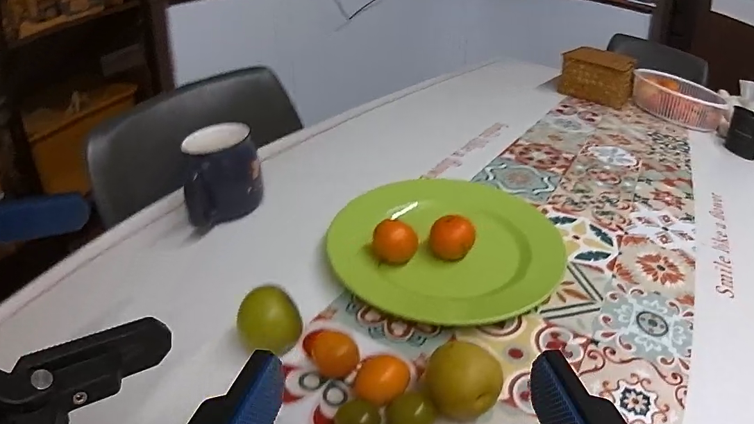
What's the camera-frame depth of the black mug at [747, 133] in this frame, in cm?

65.9

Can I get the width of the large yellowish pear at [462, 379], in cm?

4.8

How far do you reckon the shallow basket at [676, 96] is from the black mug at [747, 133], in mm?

179

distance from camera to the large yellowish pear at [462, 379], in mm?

235

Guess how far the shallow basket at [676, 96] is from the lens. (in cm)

75.5

